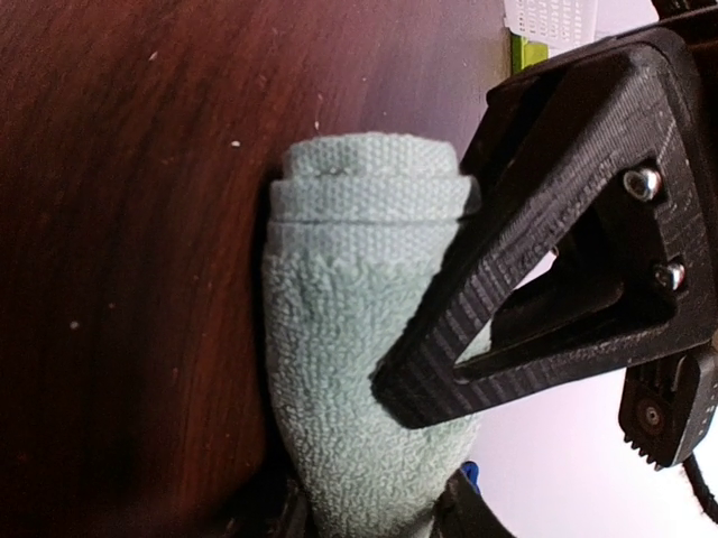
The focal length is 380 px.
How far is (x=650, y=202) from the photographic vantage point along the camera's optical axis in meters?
0.06

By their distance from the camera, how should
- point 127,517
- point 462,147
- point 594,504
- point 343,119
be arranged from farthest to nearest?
point 594,504
point 462,147
point 343,119
point 127,517

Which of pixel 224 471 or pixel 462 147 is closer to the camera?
pixel 224 471

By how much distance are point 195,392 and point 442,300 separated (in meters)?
0.05

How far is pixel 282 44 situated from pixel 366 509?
0.311 ft

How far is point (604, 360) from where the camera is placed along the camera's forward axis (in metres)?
0.07

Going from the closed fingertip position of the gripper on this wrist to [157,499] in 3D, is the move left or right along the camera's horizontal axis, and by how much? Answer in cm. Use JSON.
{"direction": "left", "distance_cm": 3.9}

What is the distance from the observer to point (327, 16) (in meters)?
0.08

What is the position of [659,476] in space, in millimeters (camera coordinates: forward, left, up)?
(415, -470, -335)

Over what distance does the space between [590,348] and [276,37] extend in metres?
0.09

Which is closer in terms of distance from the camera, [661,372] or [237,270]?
[237,270]

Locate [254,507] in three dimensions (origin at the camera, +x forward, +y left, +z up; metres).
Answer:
(0.064, 0.022, -0.049)

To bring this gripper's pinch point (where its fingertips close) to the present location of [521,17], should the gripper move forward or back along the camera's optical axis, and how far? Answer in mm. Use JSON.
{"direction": "forward", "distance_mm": 295}

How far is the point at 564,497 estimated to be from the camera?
18.53 inches

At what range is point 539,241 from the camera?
5.8 cm

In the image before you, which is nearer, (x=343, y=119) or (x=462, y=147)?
(x=343, y=119)

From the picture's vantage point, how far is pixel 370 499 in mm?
64

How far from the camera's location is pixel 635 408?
0.11 m

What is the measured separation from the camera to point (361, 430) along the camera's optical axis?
0.06 meters

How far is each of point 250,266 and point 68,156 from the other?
41 mm

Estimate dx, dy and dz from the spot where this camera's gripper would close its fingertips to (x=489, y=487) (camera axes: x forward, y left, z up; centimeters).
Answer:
(42.8, -20.0, -30.0)

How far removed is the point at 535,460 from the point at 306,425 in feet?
1.93

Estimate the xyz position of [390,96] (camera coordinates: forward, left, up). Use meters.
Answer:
(0.119, -0.009, 0.057)

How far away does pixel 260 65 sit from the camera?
0.06 metres

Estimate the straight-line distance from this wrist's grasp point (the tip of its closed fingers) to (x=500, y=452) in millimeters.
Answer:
539

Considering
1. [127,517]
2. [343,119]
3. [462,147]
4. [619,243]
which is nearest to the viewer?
[127,517]
